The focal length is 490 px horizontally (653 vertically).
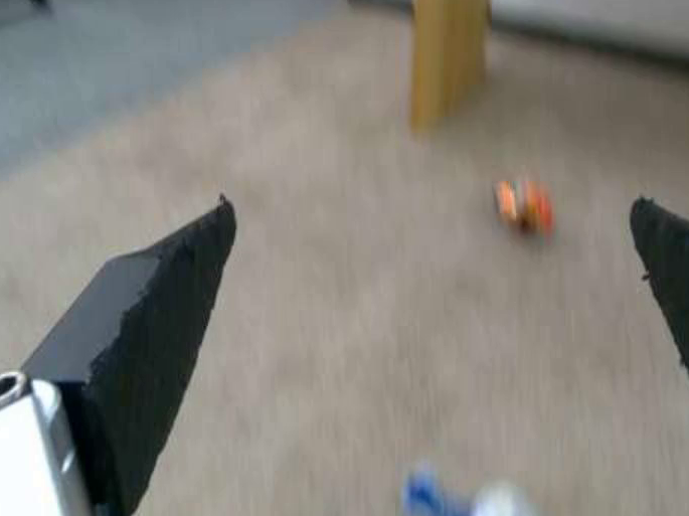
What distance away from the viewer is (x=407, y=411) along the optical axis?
51.9 cm

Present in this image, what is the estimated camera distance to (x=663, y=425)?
1.590 feet

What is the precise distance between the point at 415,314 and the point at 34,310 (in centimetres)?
47.7

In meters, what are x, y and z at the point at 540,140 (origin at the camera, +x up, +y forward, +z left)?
(0.175, 0.918, -0.388)

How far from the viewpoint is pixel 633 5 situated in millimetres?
1158

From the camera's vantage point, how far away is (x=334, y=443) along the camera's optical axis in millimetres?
502

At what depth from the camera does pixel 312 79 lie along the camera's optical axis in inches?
45.18

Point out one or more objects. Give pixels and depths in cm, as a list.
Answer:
- orange packet [524,205]: 68.2 cm
- carton [461,507]: 43.4 cm

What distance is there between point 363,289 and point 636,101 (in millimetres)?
808

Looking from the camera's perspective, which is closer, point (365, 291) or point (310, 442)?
point (310, 442)

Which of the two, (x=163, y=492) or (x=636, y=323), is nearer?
(x=163, y=492)

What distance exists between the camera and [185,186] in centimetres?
84.1

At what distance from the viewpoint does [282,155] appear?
901mm

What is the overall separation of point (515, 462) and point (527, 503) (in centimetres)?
3.4

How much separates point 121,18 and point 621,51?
1.438 meters

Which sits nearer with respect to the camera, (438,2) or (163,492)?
(163,492)

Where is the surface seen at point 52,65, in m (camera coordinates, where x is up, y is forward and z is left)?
(0.355, 1.248, 0.709)

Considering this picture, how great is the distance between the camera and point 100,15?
5.018ft
